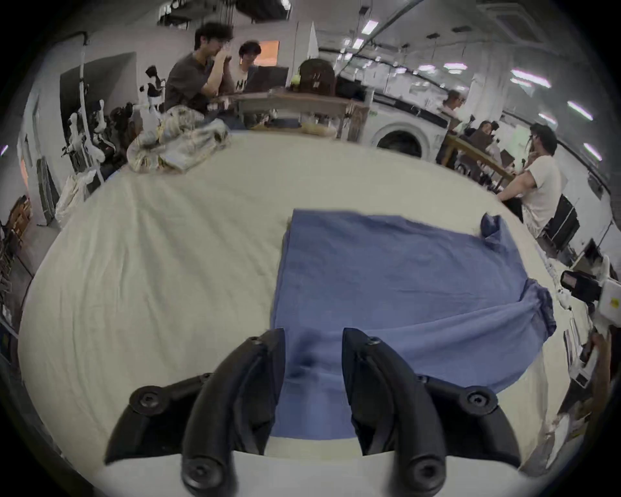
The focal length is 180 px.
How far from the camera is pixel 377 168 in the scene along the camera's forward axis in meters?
0.51

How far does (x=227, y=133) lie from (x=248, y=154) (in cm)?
17.0

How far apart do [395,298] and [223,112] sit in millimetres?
1526

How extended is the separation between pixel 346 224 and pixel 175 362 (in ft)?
0.94

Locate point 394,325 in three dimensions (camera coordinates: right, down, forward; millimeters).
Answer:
(96, 88, 186)

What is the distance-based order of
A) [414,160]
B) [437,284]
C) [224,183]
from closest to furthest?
1. [437,284]
2. [224,183]
3. [414,160]

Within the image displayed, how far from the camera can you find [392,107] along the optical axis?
82.7 centimetres

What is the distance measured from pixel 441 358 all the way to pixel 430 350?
21 mm

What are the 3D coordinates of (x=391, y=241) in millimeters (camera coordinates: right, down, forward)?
(126, -12, 272)

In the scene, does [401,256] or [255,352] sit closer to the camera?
[255,352]

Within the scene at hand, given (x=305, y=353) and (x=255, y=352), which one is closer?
(x=255, y=352)

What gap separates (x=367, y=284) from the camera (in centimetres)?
22.1

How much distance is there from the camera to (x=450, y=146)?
3.098 ft

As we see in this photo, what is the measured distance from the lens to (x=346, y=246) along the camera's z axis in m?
0.26

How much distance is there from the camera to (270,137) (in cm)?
62.6

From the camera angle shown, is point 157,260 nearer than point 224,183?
Yes

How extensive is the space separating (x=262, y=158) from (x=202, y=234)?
1.008 feet

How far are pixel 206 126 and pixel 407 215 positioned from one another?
0.65m

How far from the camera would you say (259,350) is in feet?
0.26

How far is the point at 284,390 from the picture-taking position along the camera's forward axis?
13.4 cm

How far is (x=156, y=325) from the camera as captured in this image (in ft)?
0.48

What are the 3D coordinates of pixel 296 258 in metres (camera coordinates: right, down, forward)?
(-0.018, 0.012, 0.234)

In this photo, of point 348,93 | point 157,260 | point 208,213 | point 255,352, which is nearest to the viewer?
point 255,352
